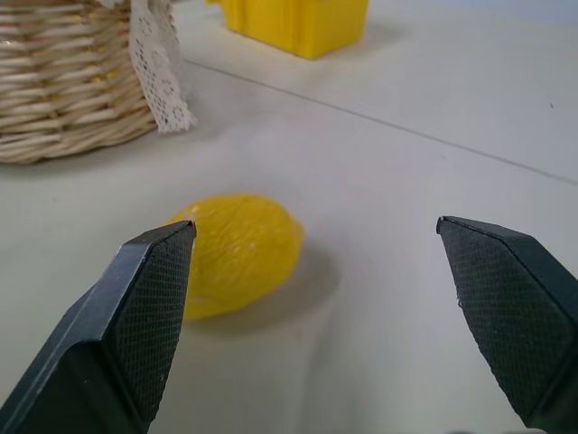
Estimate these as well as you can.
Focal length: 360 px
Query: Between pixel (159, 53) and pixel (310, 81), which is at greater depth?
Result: pixel (310, 81)
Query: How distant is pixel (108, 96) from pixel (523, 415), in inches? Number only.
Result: 9.7
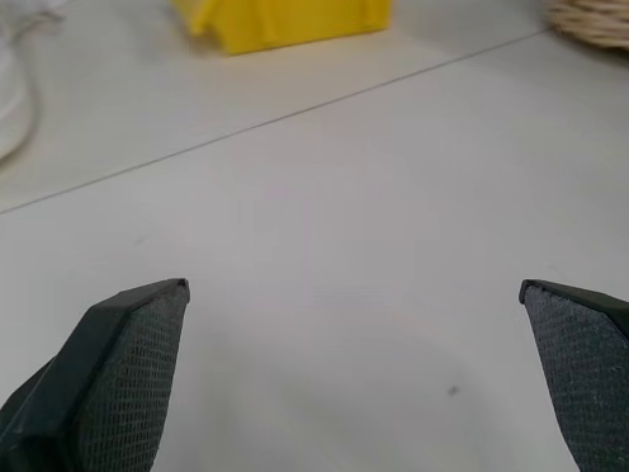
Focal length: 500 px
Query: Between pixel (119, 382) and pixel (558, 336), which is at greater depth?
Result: pixel (558, 336)
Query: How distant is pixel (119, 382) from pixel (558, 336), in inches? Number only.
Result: 2.9
